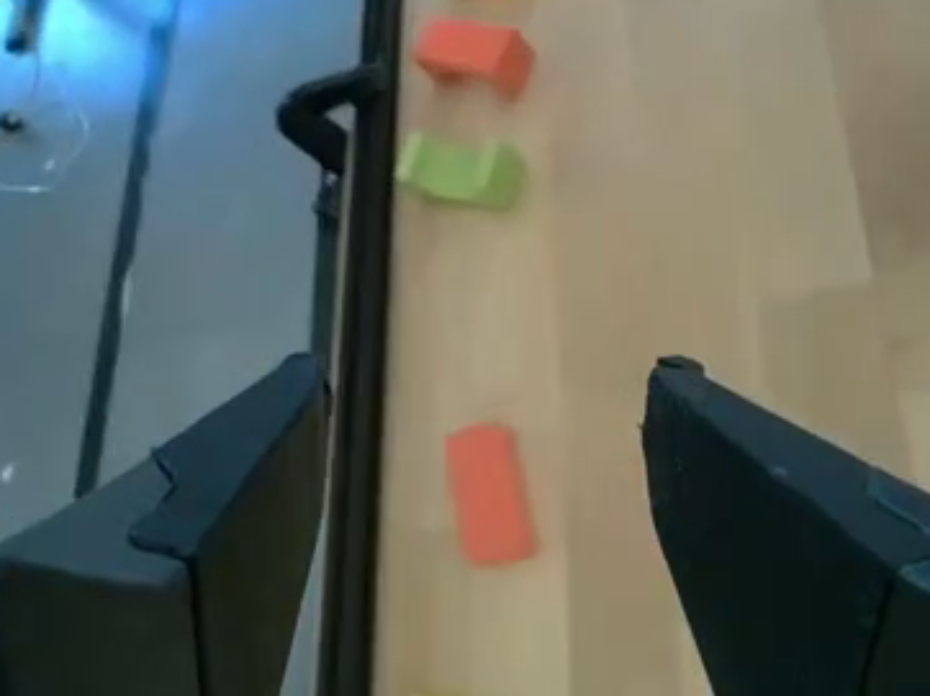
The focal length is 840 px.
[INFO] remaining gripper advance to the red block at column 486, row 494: 23.1 cm.
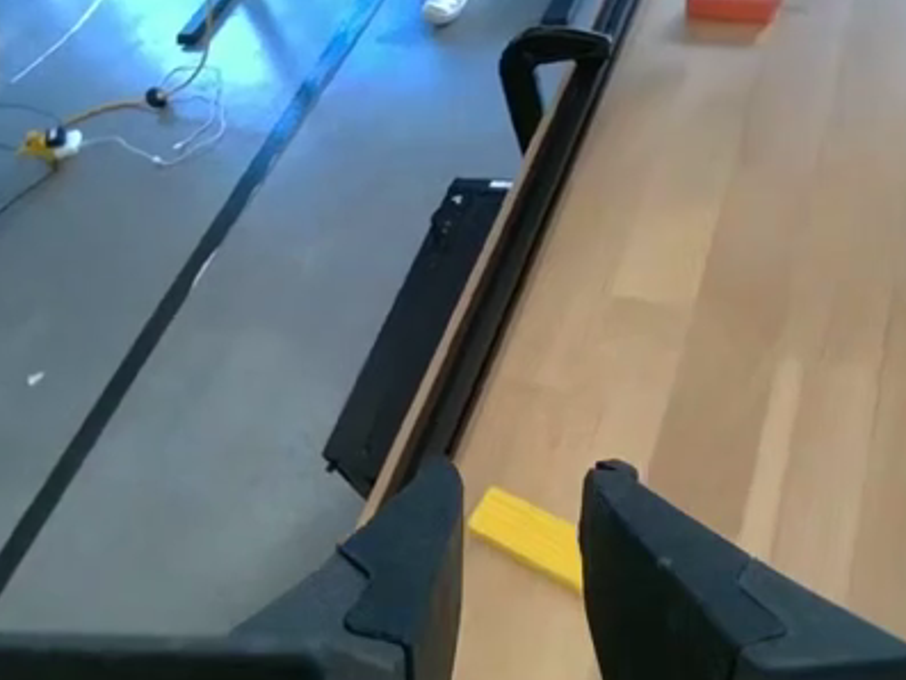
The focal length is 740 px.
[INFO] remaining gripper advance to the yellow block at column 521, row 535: 20.7 cm.
